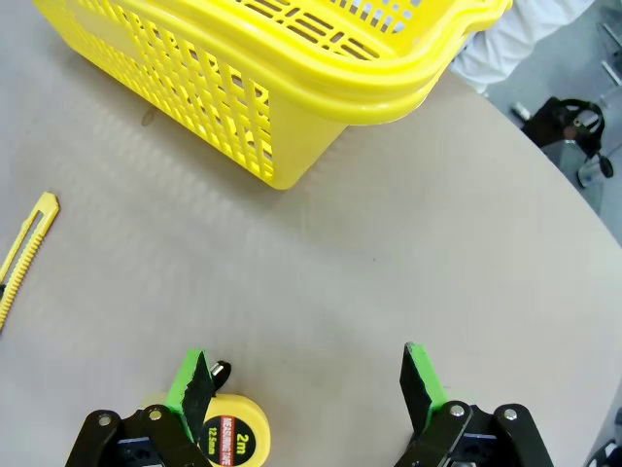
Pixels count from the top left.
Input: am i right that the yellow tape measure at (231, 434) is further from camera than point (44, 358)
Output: Nope.
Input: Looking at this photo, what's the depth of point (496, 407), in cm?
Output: 23.8 centimeters.
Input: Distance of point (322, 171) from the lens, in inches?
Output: 10.6 inches.
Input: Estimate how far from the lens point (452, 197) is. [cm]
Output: 26.5 centimeters.
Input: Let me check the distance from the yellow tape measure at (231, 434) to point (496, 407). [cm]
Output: 20.6 centimeters.
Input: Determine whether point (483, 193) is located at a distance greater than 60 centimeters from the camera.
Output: Nope.
